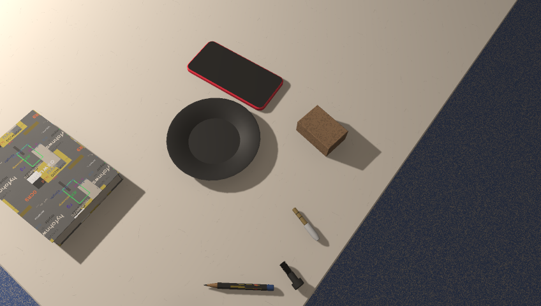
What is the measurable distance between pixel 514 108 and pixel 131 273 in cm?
151.0

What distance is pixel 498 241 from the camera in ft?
4.240

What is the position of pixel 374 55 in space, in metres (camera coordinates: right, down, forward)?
(0.187, -0.177, 0.727)

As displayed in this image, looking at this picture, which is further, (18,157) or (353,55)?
(353,55)

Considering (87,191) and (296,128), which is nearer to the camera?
(87,191)

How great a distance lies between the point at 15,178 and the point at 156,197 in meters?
0.201

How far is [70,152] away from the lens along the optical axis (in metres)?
0.599

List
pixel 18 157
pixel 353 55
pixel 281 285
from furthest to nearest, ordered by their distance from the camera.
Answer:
1. pixel 353 55
2. pixel 18 157
3. pixel 281 285

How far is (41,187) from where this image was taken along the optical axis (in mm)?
574

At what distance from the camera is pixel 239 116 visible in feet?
2.131

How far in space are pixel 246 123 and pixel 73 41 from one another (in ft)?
1.173

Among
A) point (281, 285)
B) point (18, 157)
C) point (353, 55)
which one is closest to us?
point (281, 285)

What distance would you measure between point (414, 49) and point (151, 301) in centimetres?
60.7

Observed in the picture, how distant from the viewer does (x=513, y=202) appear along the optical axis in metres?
1.353

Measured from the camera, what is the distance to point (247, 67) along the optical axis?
69.6cm

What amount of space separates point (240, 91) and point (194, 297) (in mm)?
330

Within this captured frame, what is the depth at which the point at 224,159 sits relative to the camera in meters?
0.624

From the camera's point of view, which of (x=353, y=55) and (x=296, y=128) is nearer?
(x=296, y=128)

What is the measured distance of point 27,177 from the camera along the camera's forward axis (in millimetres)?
580

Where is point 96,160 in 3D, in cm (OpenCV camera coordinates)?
(-25.7, 1.1, 59.5)

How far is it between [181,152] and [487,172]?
118.6 cm

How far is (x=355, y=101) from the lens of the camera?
2.238 feet

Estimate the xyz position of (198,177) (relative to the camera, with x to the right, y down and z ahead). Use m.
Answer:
(-0.107, 0.036, 0.597)
